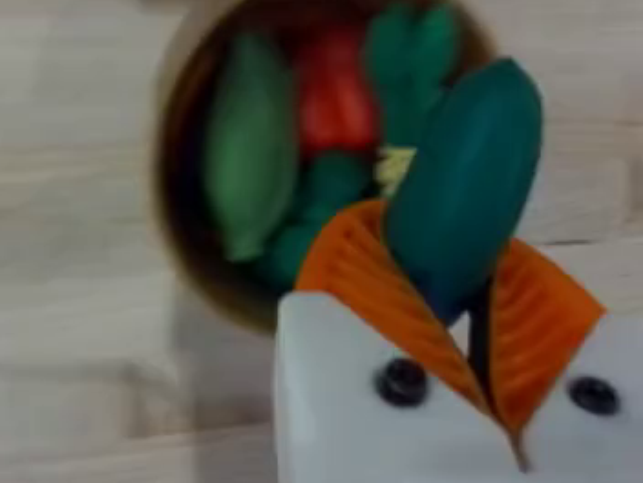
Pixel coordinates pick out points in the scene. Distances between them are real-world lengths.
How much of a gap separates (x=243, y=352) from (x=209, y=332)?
0.02m

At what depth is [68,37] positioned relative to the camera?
12.19 inches

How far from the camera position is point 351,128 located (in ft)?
0.91

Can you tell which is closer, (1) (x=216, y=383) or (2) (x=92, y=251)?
(2) (x=92, y=251)

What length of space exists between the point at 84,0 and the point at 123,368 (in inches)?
7.20

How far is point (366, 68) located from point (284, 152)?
46 mm

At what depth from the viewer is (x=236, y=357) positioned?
1.151 ft

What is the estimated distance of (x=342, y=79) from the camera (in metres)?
0.27

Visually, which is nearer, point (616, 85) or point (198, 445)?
point (198, 445)

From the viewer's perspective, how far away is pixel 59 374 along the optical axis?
32.9cm

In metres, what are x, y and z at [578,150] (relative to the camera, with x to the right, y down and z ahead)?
(0.141, -0.050, 0.384)

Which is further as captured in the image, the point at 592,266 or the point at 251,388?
the point at 592,266

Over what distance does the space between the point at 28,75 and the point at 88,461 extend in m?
0.20

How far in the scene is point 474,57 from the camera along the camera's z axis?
27.4 cm

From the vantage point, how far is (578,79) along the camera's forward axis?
37.8 cm

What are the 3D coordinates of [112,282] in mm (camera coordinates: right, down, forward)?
(-106, 21, 330)

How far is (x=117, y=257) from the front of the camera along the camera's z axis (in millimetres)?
329

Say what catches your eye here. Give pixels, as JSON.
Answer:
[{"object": "vegetable", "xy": [464, 183]}]
